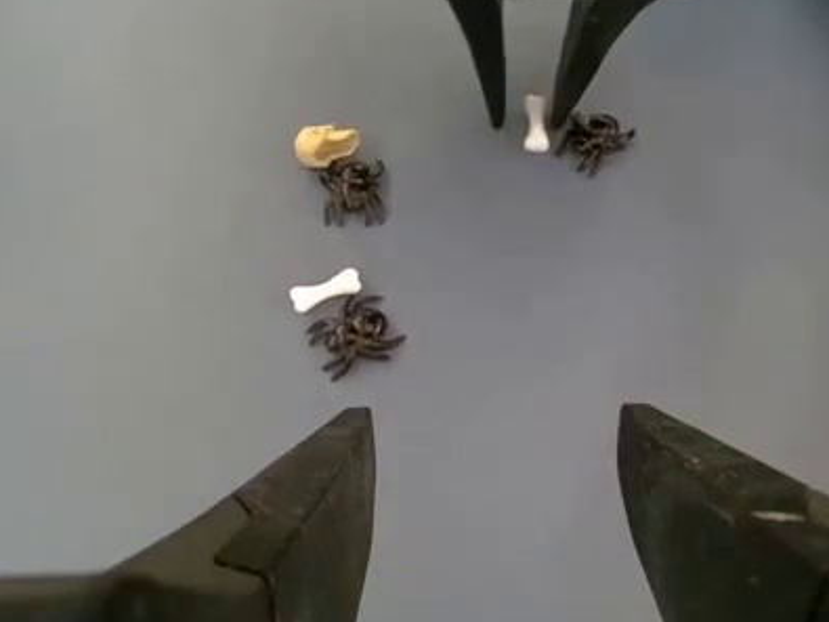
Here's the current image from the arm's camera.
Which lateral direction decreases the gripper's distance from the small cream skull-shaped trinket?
left

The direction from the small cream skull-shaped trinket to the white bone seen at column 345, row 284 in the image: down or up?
down

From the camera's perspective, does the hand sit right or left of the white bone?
right

